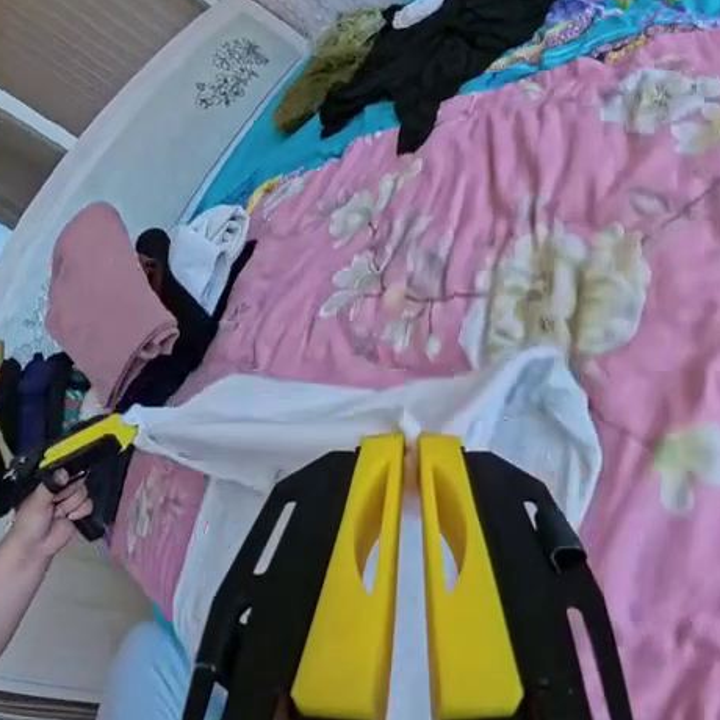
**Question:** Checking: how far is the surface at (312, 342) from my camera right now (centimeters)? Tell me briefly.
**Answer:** About 52.7 cm.

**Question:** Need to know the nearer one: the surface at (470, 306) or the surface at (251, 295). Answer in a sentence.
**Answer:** The surface at (470, 306) is closest.

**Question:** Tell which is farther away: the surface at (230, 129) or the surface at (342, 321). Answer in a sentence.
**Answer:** The surface at (230, 129) lies farther out.

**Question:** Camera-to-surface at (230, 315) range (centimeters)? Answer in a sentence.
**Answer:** The depth is 73.5 cm.

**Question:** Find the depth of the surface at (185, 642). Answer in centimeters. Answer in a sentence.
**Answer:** The depth is 45.1 cm.

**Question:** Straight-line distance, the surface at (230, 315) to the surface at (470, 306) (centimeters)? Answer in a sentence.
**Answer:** They're about 47.0 cm apart.

